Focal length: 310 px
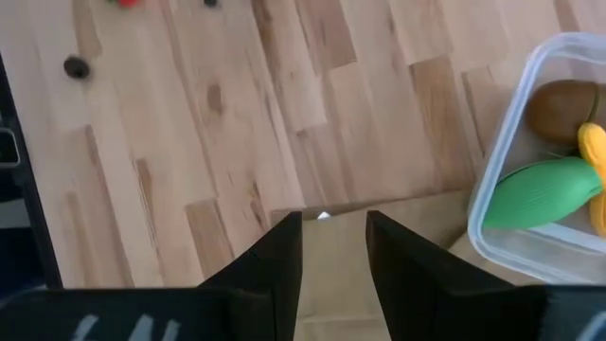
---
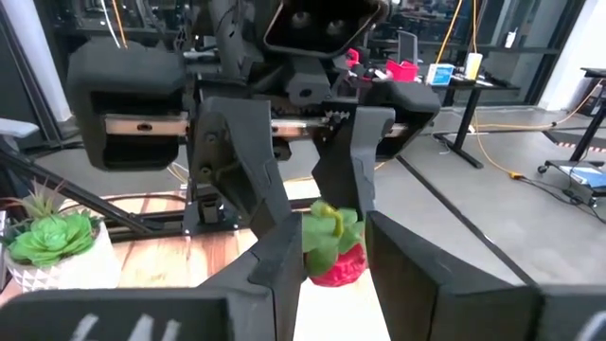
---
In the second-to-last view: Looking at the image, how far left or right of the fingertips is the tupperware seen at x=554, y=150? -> right by 205mm
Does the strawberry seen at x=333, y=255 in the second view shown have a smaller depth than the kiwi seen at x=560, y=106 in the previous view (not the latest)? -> yes
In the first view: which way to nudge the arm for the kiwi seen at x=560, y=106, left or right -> right
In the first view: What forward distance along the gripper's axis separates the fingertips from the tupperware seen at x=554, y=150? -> 162mm
